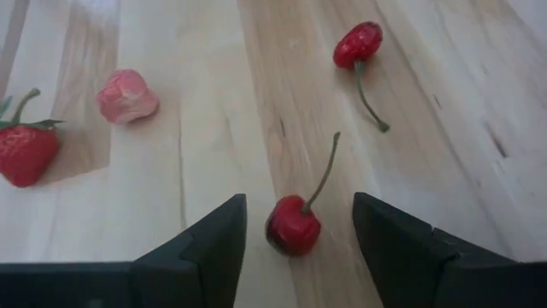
Does the strawberry located at [29, 141] lie on the left-hand or right-hand side of the gripper? left
Give the distance from the end effector fingertips to the stem located at [306, 209]. 0.4 cm
Along the tool's up/down axis, how far is the strawberry located at [29, 141] from the gripper's pointing line? up 1.1 cm
How far is the strawberry located at [29, 141] in front of your fingers, counting only the direction they point? 4.2 cm
